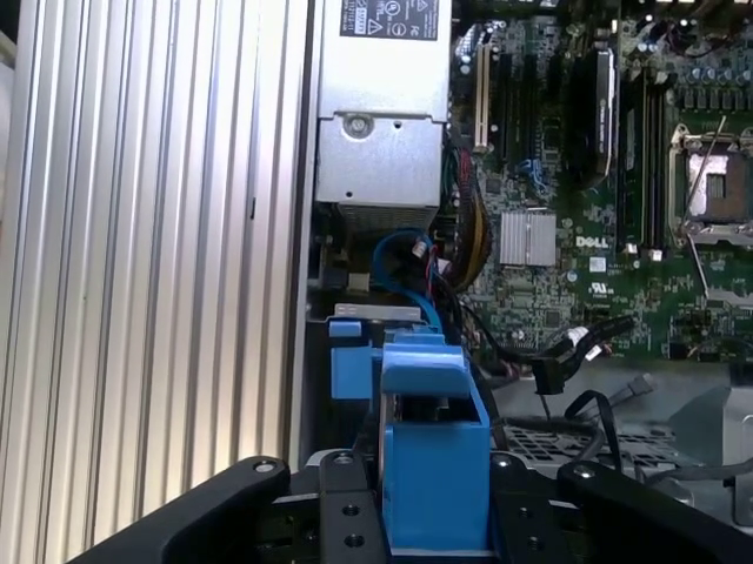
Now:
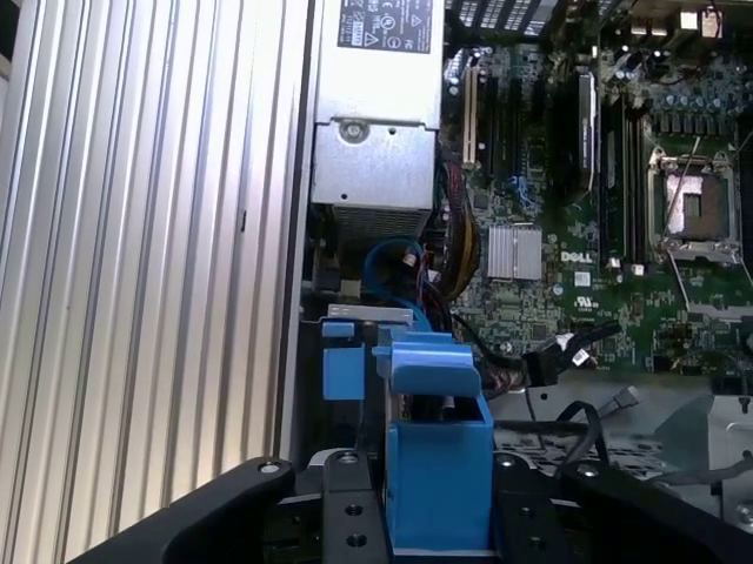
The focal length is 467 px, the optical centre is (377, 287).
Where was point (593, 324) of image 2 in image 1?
[608, 313]
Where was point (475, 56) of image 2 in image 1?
[488, 32]
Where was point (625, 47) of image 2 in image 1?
[649, 16]
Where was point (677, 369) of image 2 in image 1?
[694, 356]
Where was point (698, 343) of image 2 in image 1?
[717, 329]
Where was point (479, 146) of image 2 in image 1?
[491, 128]
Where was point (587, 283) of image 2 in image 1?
[603, 269]
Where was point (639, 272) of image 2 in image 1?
[657, 257]
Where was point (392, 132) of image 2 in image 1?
[397, 125]
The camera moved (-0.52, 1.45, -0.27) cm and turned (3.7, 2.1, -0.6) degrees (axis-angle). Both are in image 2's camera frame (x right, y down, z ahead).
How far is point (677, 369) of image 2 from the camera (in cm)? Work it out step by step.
In image 1: (694, 356)
Lens distortion: small
Without the rotation = (694, 356) rotated by (-3.7, -2.1, 0.6) degrees = (672, 388)
Disparity in y = 388 - 369 = 19 px
Pixels from centre = 388 - 287 = 101 px
Depth = (focal length * move down - pixels from centre * move ahead) / disparity = (467 * 1.45 - 101 * (-0.27)) / 19 = (677.15 - (-27.27)) / 19 = 704.42 / 19 = 37.1 cm
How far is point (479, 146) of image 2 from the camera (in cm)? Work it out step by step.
In image 1: (491, 128)
Lens distortion: small
Without the rotation = (491, 128) rotated by (-3.7, -2.1, 0.6) degrees = (472, 163)
Disparity in y = 163 - 146 = 17 px
Pixels from centre = 163 - 287 = -124 px
Depth = (focal length * move down - pixels from centre * move ahead) / disparity = (467 * 1.45 - (-124) * (-0.27)) / 17 = (677.15 - 33.48) / 17 = 643.67 / 17 = 37.9 cm
